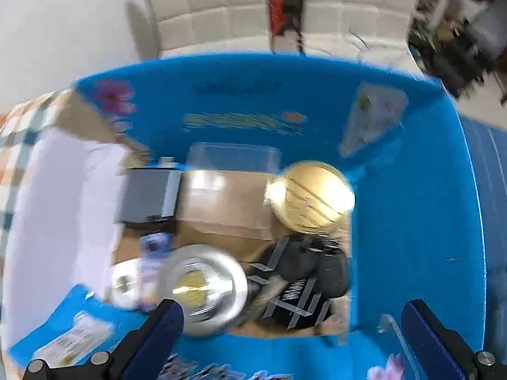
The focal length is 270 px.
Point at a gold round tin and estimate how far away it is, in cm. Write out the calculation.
Pixel: (311, 197)
Opposite edges: (280, 222), (344, 176)
Apparent size = sqrt((344 - 280)^2 + (222 - 176)^2) = 79 px
Real size ≈ 6.6 cm
Distance = focal length * real size / apparent size = 270 * 6.6 / 79 = 22.6 cm
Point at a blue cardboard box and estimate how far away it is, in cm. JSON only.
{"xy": [415, 206], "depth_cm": 17.9}
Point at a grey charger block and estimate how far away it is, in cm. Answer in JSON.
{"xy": [150, 197], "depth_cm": 21.0}
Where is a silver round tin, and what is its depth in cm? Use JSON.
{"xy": [205, 288], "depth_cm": 17.2}
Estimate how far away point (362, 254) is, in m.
0.221
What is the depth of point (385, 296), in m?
0.190
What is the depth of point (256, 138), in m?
0.223
